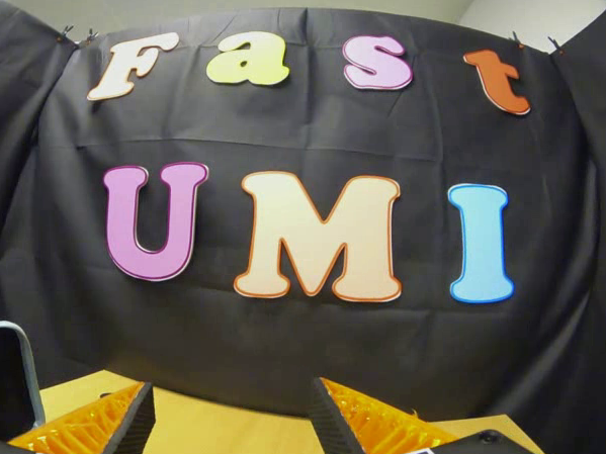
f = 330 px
[request] What distance is pixel [378, 344] from the camera at, in cm? Leave out the unit.
[reply] 66.6
[request] Length of the straight line joining pixel [183, 198] and pixel [241, 121], in cm? Leave out the unit.
[reply] 27.3
[request] Can you tell if pixel [150, 200] is more than 200 centimetres away from the camera?
[reply] No.
[request] Estimate the camera's range to pixel [400, 391]. In cm, please. Leave out the unit.
[reply] 64.8
[request] Give me the range from the camera to pixel [183, 198]. In cm, please. Leave out the unit.
[reply] 71.1
